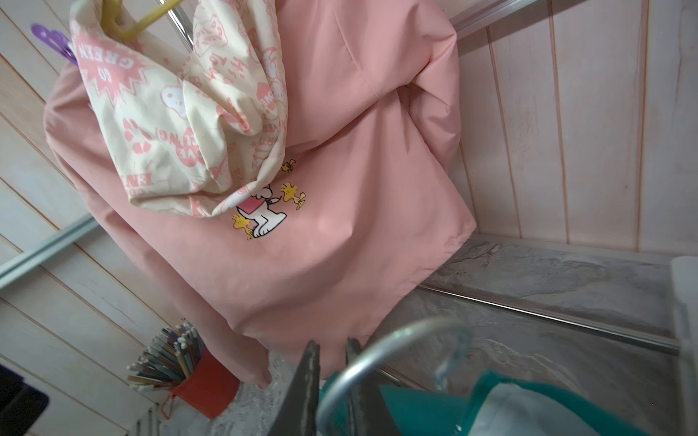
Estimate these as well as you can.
Exchanging the pink jacket at [362, 208] with the purple clothespin at [61, 47], does the purple clothespin at [61, 47] travel toward the image's right or left side?
Options: right | left
right
If I tell someone standing where the camera is to look right of the purple clothespin at [61, 47] to find the pink jacket at [362, 208], is that correct advice?
Options: yes | no
yes
